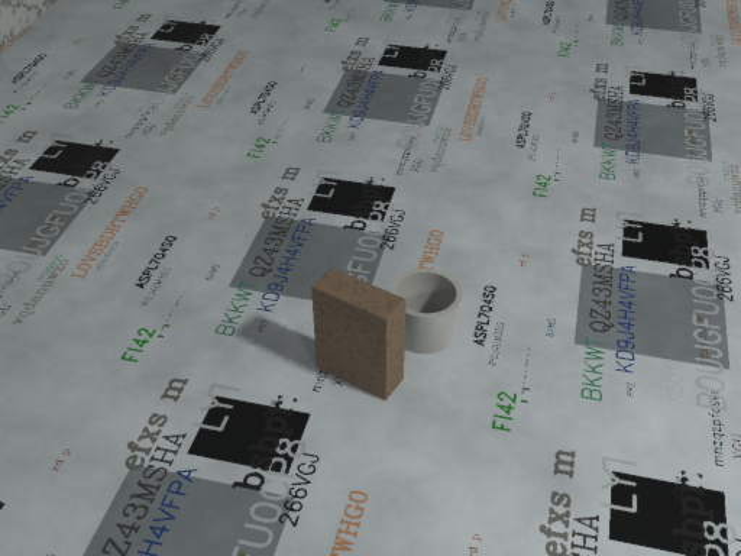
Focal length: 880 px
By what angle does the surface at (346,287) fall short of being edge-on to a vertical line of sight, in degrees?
Approximately 90°
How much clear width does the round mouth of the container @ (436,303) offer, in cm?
Approximately 4.5 cm
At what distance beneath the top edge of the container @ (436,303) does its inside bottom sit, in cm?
Approximately 3.9 cm
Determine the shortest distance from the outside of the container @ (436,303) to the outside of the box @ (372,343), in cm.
Approximately 2.4 cm
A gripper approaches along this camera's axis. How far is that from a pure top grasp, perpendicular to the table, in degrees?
Approximately 48°
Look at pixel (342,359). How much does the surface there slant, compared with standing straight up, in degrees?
Approximately 0°
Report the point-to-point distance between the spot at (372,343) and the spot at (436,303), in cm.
Approximately 10.3 cm
